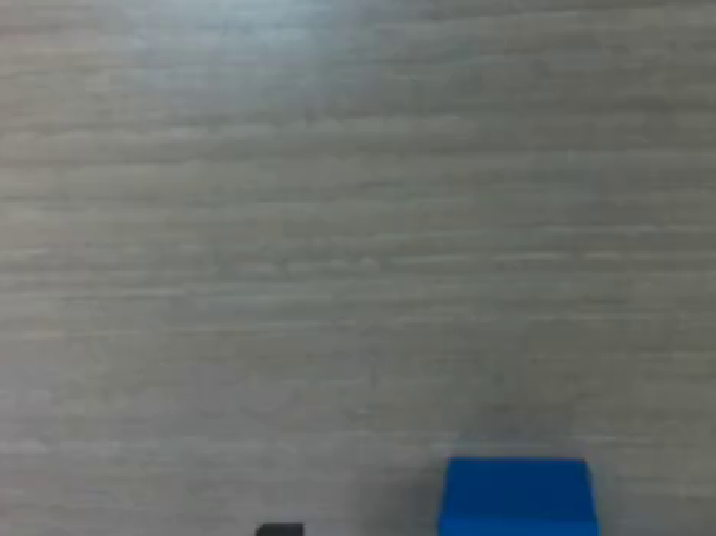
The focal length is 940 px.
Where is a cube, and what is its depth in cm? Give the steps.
Position in the image: (518, 522)
Edge pixels: (438, 522), (598, 522)
Size in the image = 598 - 438 = 160 px
True size ~ 2.5 cm
Depth = focal length * true size / size in the image = 940 * 2.5 / 160 = 14.7 cm
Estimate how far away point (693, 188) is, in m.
0.164
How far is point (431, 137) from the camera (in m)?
0.169
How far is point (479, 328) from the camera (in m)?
0.173
